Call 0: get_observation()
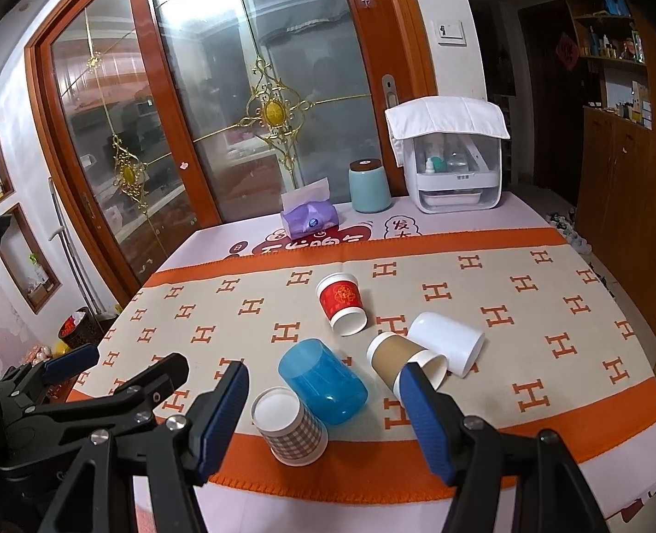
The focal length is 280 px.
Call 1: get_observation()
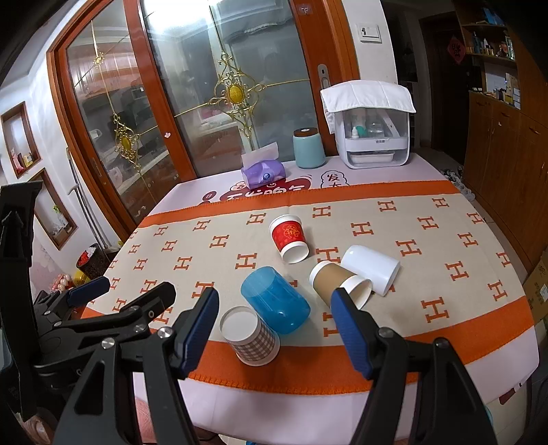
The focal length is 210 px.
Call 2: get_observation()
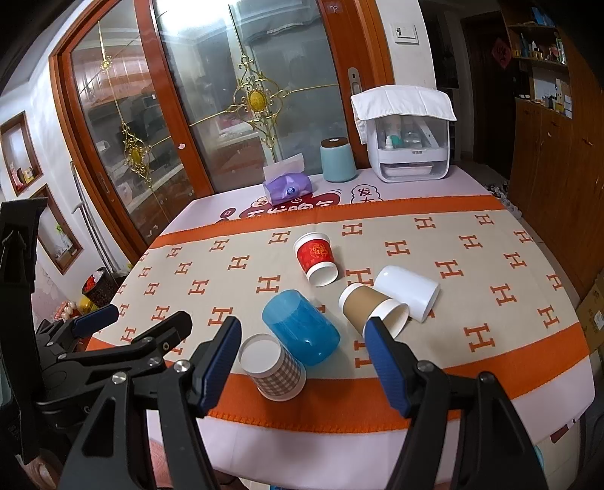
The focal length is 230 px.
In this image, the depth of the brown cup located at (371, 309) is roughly 27.7 centimetres.
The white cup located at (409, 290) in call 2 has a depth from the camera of 29.3 centimetres.
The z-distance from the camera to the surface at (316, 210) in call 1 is 52.4 centimetres.
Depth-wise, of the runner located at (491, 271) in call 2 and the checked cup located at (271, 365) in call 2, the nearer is the checked cup.
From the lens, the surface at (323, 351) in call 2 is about 28.1 centimetres away.
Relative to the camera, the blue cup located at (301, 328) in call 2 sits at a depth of 28.8 centimetres.
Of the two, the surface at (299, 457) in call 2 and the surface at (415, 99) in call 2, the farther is the surface at (415, 99) in call 2.
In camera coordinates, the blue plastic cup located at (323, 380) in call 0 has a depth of 29.7 centimetres.
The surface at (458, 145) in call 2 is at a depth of 237.7 centimetres.
